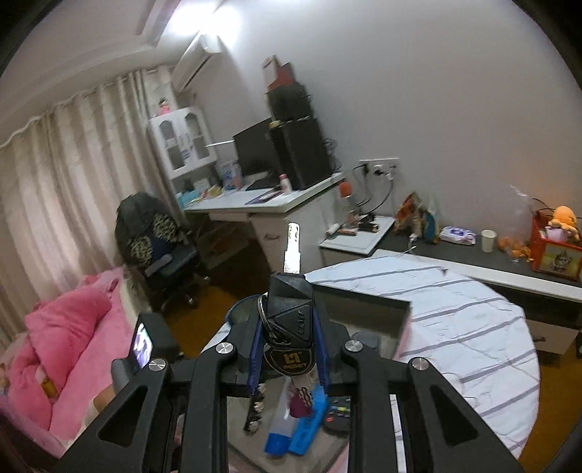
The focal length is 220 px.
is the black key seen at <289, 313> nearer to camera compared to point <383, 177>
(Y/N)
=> Y.
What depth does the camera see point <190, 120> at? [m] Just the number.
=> 1.919
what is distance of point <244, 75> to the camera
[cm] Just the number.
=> 135.4
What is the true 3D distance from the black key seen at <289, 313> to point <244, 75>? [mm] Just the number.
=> 1906
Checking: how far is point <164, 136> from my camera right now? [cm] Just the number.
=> 178.5
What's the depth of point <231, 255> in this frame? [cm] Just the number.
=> 250.8
